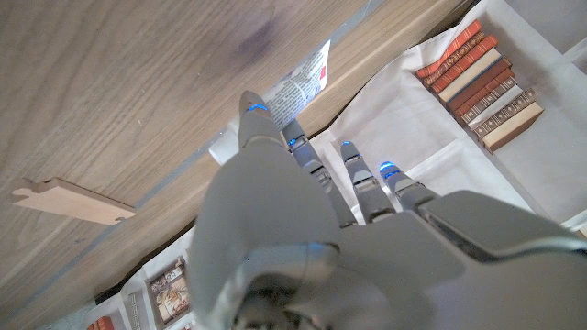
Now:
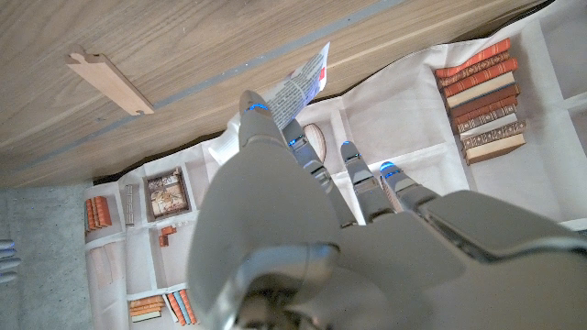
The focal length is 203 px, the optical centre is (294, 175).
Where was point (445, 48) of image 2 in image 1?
[417, 49]
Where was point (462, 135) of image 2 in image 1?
[471, 124]
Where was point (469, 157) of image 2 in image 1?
[488, 145]
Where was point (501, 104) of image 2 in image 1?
[498, 81]
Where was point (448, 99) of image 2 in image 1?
[440, 94]
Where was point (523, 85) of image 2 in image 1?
[512, 56]
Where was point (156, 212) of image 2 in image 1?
[165, 316]
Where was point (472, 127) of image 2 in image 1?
[478, 114]
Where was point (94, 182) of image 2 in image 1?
[97, 301]
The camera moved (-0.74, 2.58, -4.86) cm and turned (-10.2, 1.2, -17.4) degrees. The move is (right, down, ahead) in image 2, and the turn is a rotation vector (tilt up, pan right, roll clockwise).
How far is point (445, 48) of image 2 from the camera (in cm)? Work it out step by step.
Same point in image 1: (417, 49)
Lens distortion: small, but non-square pixels can throw off triangulation
Depth by eye ≈ 41.0 cm
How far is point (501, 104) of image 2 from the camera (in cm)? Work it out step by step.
Same point in image 1: (498, 81)
Lens distortion: small, but non-square pixels can throw off triangulation
Depth by eye ≈ 40.9 cm
